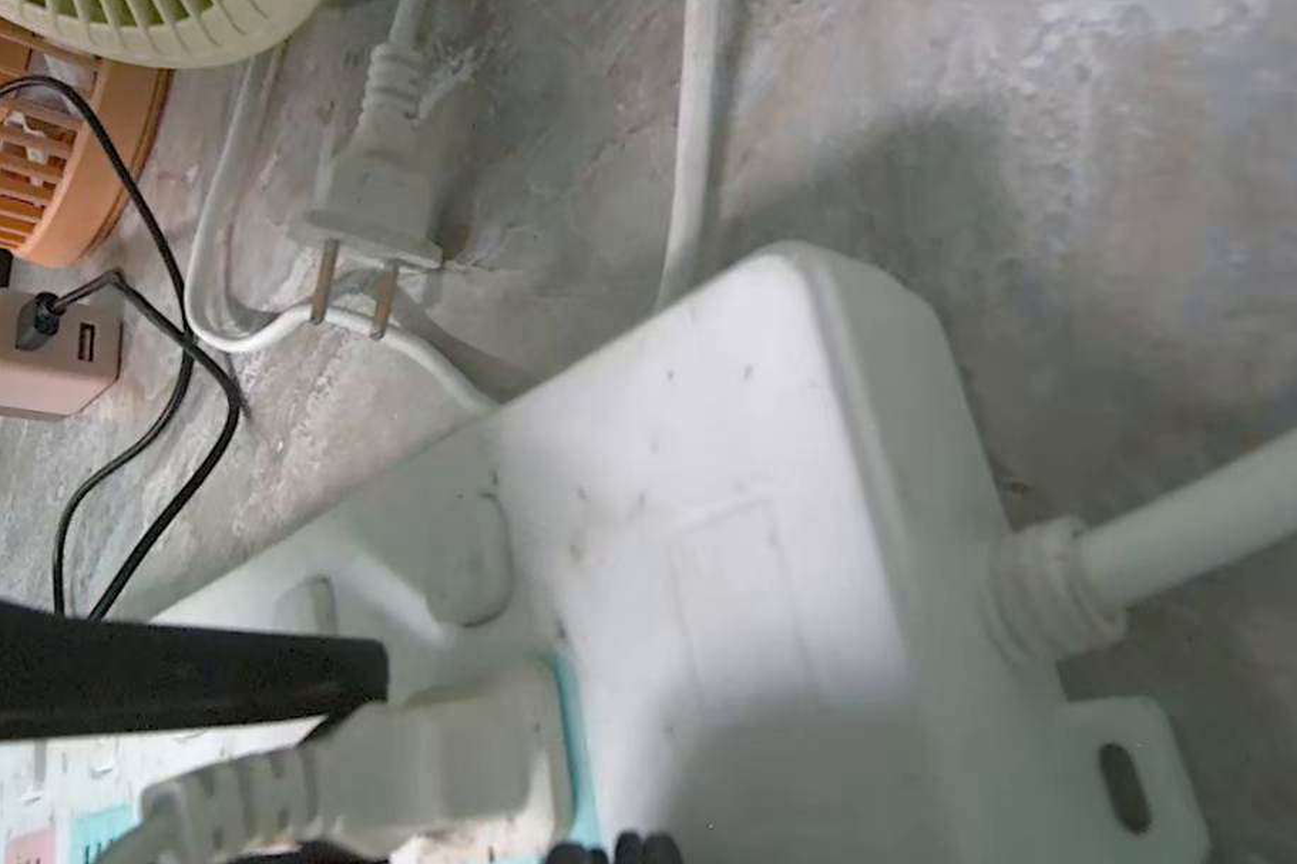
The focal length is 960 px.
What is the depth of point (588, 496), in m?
0.120
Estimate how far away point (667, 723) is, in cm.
10.6
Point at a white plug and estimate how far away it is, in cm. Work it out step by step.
Location: (449, 763)
Opposite edges: (161, 860), (566, 748)
Size in pixels = √((566 - 161)² + (860 - 748)²) = 420 px
True size ≈ 4.5 cm
Depth = focal length · true size / size in pixels = 960 · 4.5 / 420 = 10.3 cm
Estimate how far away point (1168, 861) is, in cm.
9.4
